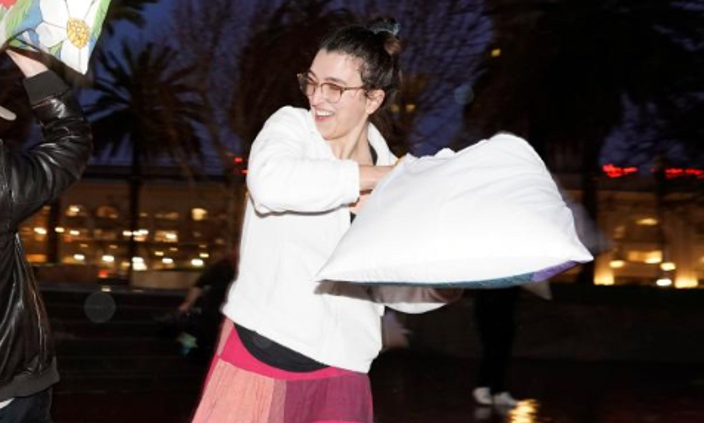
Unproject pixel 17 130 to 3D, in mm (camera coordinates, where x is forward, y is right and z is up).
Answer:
(31659, -9327, 2251)

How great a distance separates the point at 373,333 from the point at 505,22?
85.9 feet

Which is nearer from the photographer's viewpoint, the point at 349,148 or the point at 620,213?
the point at 349,148

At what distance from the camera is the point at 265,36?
86.3 feet

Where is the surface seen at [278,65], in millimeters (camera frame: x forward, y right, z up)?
(26166, -1659, 3300)

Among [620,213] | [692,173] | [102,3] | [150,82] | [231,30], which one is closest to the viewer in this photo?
[102,3]

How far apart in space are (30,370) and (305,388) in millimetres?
763

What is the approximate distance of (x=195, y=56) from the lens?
27293 millimetres

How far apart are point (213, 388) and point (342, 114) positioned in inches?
33.1

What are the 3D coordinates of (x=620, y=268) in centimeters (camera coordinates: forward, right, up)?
(8021, 1816, -387)

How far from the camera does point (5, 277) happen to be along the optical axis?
3047mm

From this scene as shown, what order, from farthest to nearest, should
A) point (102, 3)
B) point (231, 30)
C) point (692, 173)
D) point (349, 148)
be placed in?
point (231, 30) > point (692, 173) > point (349, 148) > point (102, 3)

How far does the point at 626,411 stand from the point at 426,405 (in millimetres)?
2226

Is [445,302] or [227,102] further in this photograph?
[227,102]

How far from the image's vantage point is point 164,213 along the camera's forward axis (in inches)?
3110

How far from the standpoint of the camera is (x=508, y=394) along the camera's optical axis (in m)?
13.2

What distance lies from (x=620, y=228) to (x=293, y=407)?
74304mm

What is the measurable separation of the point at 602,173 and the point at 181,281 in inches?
495

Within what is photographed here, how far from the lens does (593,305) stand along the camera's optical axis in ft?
71.7

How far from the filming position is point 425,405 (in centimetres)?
1268

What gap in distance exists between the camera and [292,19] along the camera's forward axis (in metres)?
26.5

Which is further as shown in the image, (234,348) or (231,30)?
(231,30)

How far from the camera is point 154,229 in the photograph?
78.6 m
